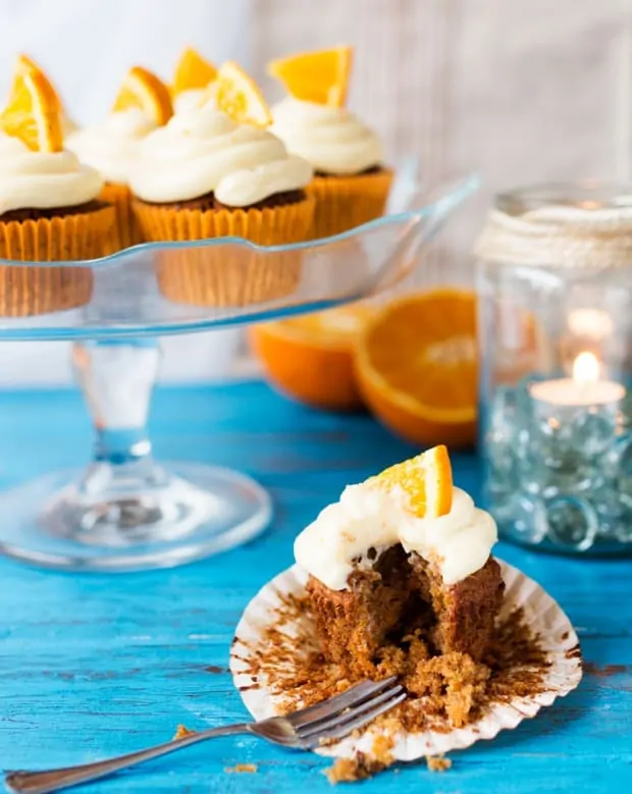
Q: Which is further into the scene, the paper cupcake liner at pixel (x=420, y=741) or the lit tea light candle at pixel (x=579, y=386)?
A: lit tea light candle
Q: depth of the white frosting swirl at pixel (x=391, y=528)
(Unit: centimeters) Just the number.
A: 56.9
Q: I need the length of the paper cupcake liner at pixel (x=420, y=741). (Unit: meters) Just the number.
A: 0.120
